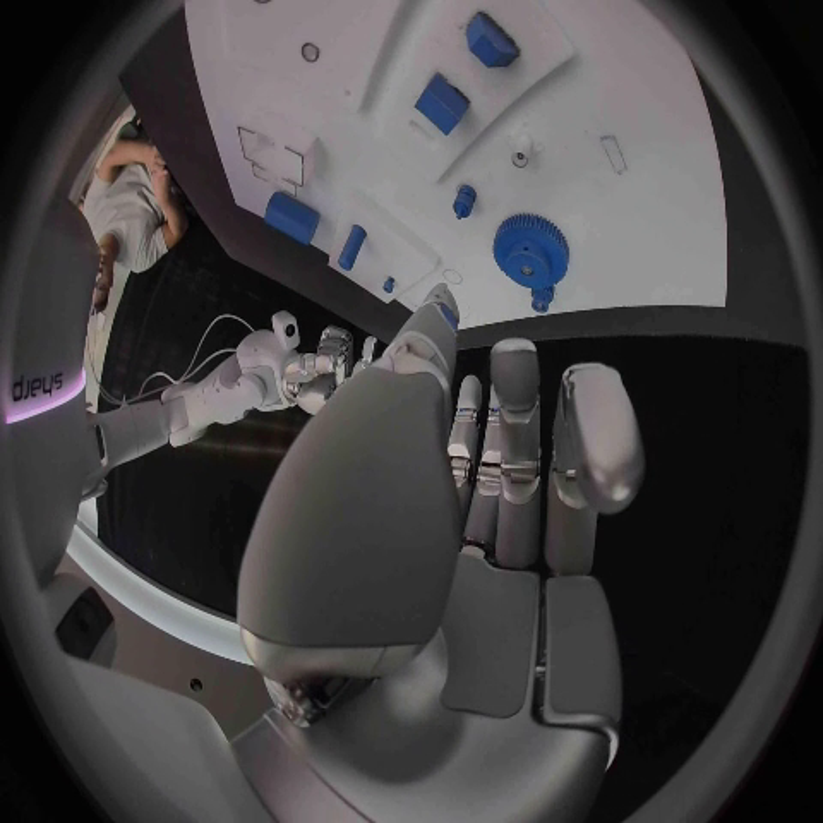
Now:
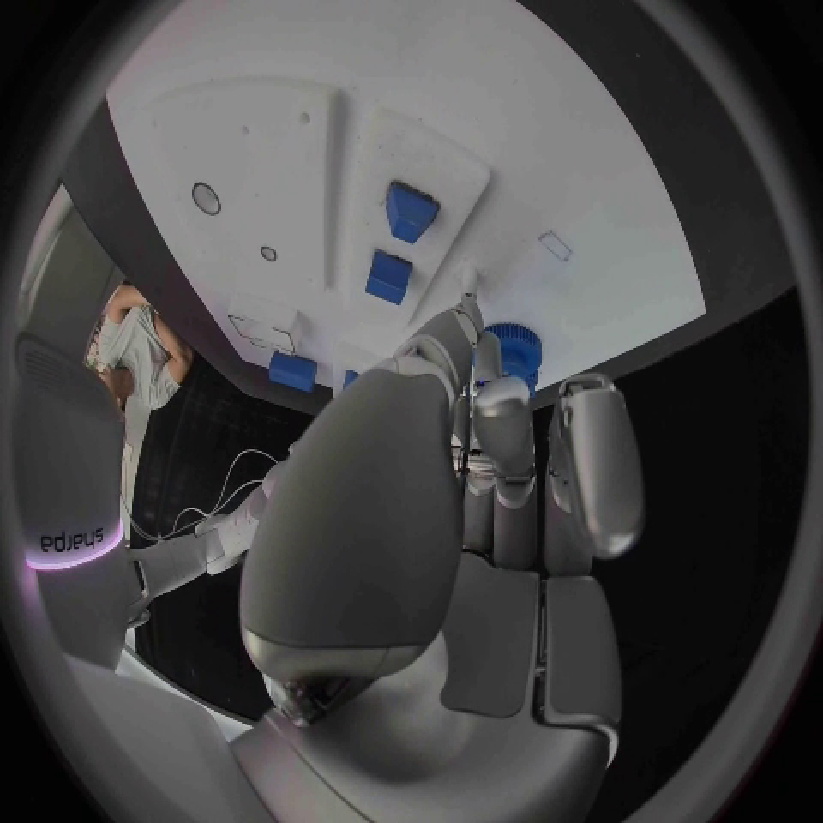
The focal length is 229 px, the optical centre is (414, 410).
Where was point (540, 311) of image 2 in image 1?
[579, 217]
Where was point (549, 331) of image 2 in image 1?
[580, 244]
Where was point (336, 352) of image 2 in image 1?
[347, 202]
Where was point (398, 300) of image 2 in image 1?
[446, 130]
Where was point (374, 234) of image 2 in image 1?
[441, 55]
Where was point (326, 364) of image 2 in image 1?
[331, 218]
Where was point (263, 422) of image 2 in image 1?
[243, 298]
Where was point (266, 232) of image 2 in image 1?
[317, 26]
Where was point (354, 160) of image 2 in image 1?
out of view
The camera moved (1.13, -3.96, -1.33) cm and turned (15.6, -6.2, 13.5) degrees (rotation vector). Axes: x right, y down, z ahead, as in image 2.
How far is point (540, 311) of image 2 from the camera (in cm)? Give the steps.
Match in image 1: (579, 217)
Lens distortion: too large to triangulate
Estimated depth ≈ 13.3 cm
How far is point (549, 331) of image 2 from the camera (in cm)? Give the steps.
Match in image 1: (580, 244)
Lens distortion: too large to triangulate
Estimated depth ≈ 14.7 cm
